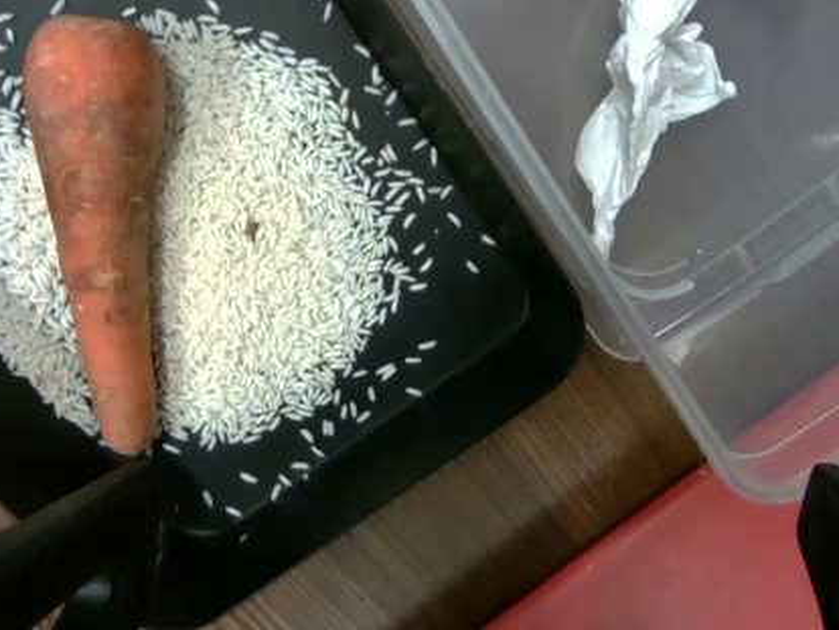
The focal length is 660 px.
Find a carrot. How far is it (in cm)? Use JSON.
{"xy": [92, 71], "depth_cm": 18.4}
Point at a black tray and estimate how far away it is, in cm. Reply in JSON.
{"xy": [501, 317], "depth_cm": 25.6}
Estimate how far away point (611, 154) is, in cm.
21.9
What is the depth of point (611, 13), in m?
0.239
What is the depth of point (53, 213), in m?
0.201
